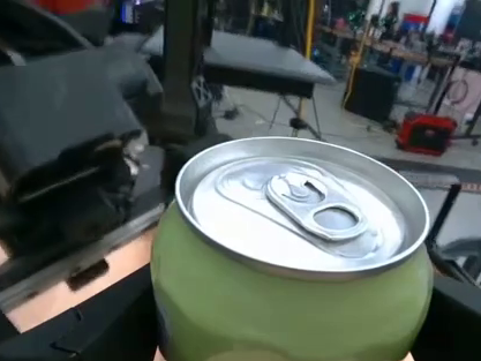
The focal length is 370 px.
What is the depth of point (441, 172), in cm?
332.9
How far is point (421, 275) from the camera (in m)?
0.076
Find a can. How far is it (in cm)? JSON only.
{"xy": [291, 265], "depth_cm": 6.3}
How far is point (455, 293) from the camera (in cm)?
8.0
